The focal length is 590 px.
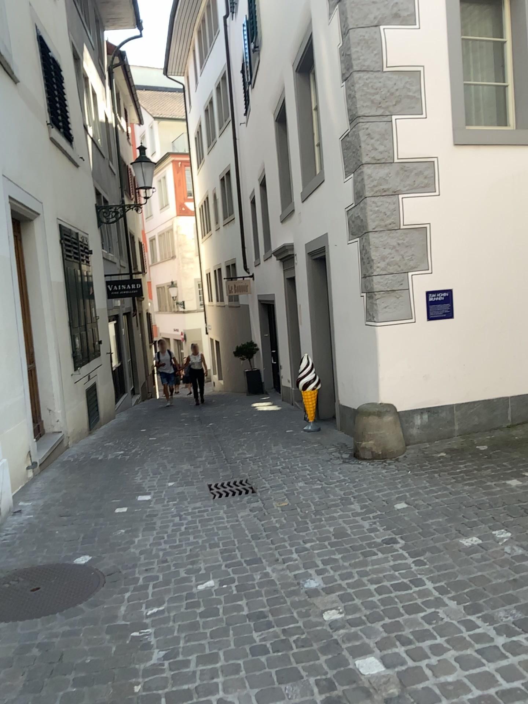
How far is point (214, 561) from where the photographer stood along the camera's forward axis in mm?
3439

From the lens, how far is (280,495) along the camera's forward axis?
15.0 ft

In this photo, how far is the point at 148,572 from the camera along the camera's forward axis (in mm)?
3365

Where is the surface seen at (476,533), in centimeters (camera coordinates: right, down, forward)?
(122, 106, 340)

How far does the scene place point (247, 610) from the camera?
2.81 meters

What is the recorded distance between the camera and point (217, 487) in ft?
16.0

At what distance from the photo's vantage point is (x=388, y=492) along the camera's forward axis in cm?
433

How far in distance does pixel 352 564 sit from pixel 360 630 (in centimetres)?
66

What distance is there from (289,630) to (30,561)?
1.85 m

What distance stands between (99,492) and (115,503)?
0.37 meters

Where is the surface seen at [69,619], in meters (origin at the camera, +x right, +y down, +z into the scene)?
(-0.96, 1.32, 2.88)

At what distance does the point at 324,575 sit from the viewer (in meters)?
3.11

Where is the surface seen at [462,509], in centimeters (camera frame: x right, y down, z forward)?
(128, 103, 382)

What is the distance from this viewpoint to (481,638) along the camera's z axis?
2.39 metres

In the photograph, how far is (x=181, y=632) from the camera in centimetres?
268
